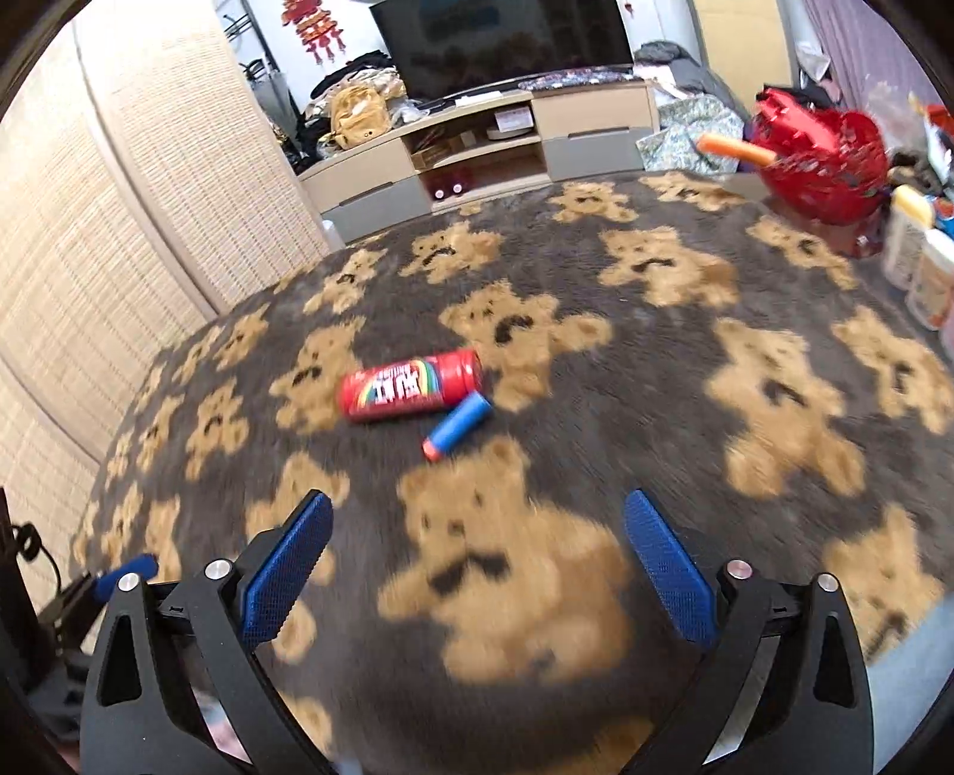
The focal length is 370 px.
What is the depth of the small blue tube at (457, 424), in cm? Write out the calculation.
Physical span ≈ 4.6 cm
Edge pixels: (425, 455), (485, 399)
Span in the image = √((485 − 425)² + (455 − 399)²) = 82 px
Distance = focal length × physical span ÷ span in the image = 370 × 4.6 ÷ 82 = 20.8 cm
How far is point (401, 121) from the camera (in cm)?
116.0
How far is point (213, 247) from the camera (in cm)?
65.1
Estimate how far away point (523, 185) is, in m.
1.33
